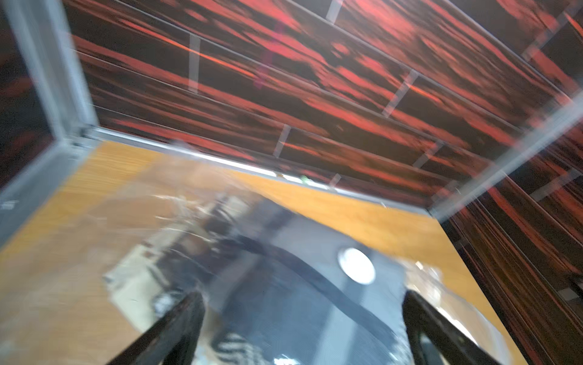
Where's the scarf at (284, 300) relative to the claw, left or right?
left
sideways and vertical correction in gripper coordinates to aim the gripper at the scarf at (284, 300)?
left by 1.4 cm; down by 15.1 cm
